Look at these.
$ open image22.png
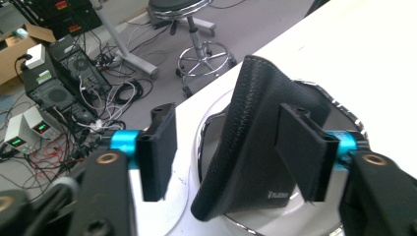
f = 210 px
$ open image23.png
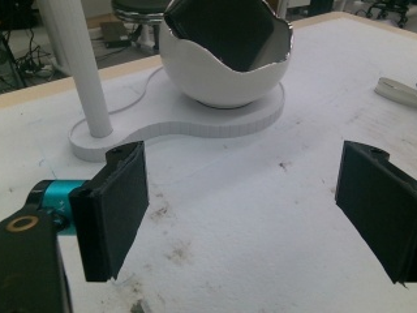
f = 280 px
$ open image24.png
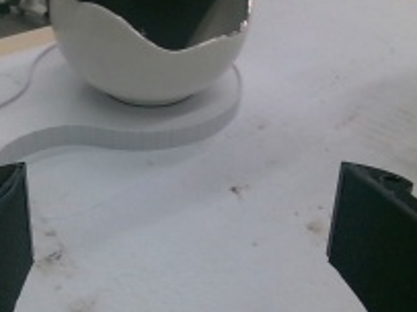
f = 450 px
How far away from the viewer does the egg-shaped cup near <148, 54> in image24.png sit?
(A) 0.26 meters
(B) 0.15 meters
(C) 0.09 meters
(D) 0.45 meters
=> (A) 0.26 meters
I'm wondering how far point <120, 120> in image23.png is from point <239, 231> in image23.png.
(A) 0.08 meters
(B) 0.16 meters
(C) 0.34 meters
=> (B) 0.16 meters
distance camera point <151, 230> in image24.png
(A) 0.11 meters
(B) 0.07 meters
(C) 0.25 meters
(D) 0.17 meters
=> (C) 0.25 meters
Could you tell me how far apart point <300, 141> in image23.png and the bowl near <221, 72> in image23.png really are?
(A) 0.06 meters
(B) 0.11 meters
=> (B) 0.11 meters
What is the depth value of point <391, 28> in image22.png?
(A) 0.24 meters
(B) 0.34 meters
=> (B) 0.34 meters
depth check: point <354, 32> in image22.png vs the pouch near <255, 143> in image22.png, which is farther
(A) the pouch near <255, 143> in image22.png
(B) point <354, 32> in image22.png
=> (B) point <354, 32> in image22.png
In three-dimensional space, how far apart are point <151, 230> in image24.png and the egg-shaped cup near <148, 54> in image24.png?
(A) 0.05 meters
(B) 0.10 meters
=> (B) 0.10 meters
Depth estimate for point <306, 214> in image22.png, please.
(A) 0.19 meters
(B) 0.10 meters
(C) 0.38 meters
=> (A) 0.19 meters
